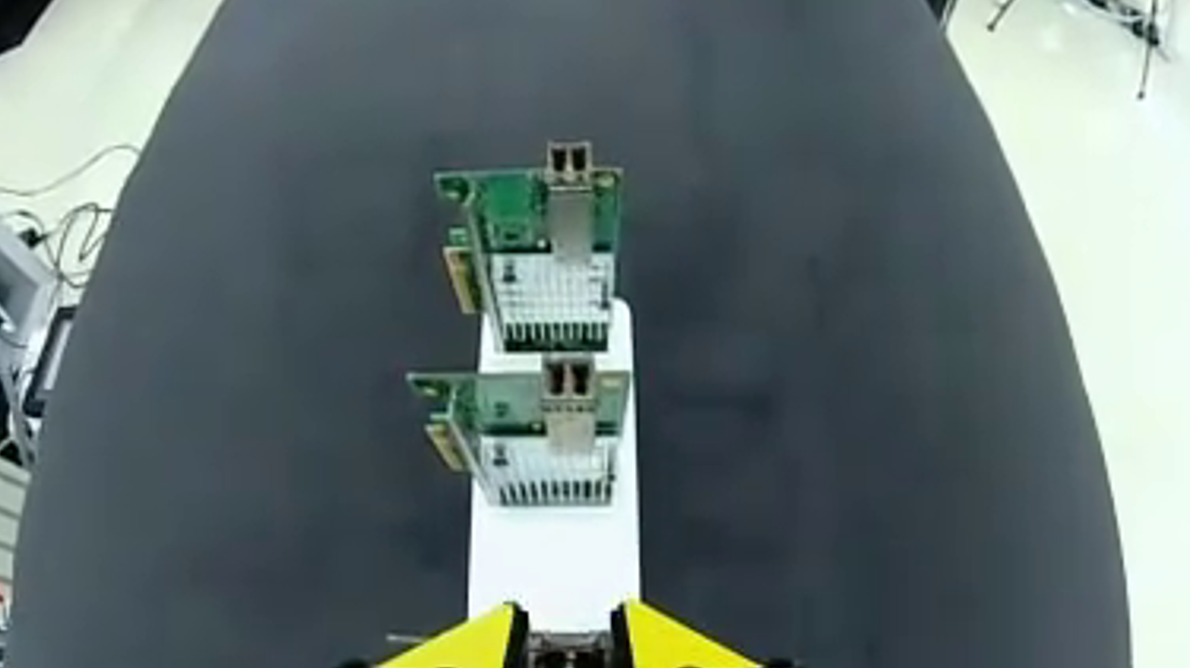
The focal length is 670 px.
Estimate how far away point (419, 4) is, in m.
0.489
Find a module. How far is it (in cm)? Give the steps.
Pixel: (536, 245)
Edges: (447, 246), (618, 246)
Apparent size = 618 - 447 = 171 px
True size ≈ 6.7 cm
Distance = focal length * true size / apparent size = 670 * 6.7 / 171 = 26.3 cm
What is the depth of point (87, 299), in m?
0.376
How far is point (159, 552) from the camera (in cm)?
30.5
